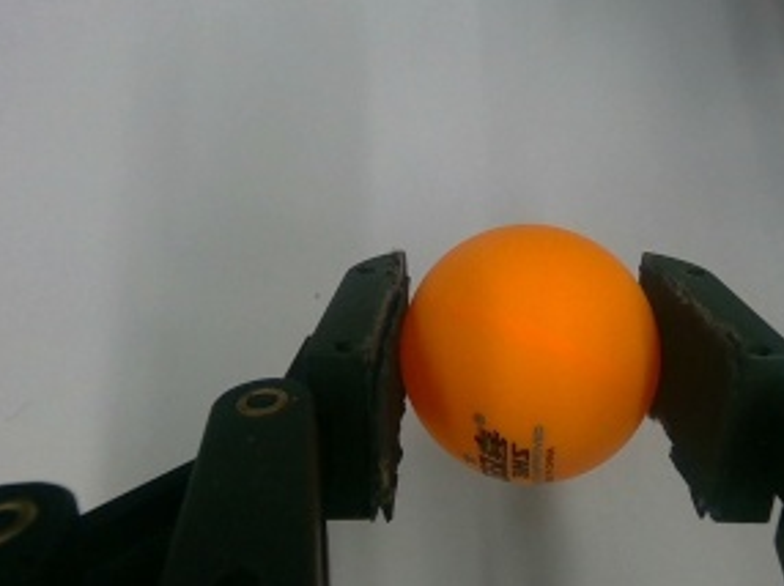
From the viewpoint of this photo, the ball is 3 inches away.
